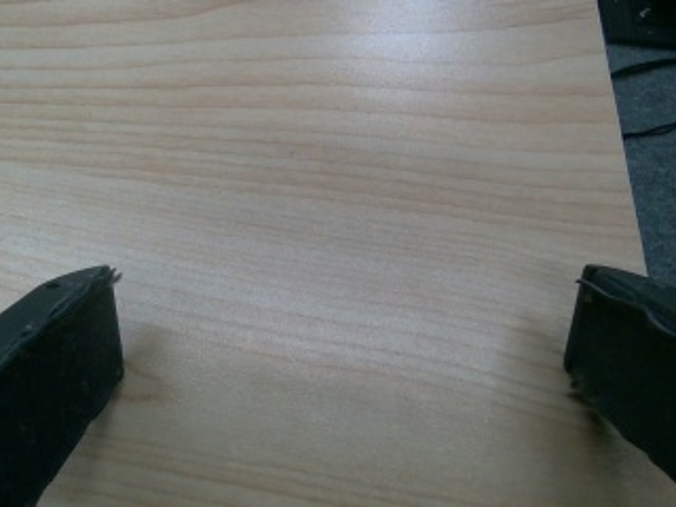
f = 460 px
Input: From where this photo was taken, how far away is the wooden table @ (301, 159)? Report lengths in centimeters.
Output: Roughly 12.1 centimeters.
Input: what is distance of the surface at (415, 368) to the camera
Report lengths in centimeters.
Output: I'd estimate 9.8 centimeters.
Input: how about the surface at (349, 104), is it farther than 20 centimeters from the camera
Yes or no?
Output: No
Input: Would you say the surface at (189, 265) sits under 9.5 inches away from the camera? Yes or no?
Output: Yes
